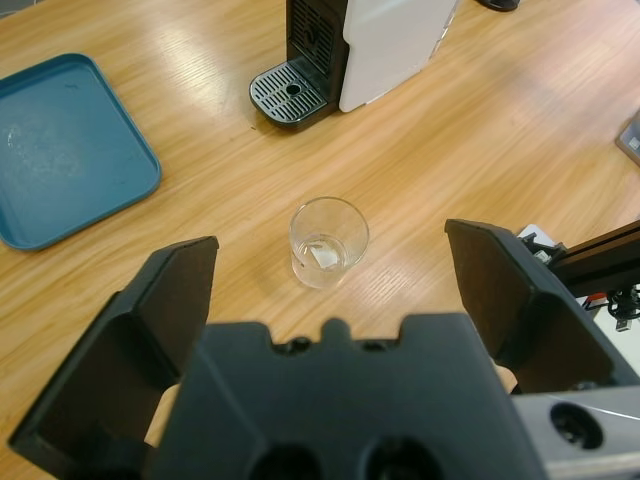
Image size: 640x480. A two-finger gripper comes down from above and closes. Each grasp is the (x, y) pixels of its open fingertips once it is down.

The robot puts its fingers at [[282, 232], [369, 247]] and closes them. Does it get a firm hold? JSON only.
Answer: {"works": true}

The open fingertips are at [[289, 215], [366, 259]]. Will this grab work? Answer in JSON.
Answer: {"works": true}

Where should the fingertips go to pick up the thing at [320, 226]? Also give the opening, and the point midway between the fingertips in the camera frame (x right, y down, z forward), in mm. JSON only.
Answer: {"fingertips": [[283, 225], [367, 258]], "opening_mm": 90, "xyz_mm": [-1, -17, 294]}

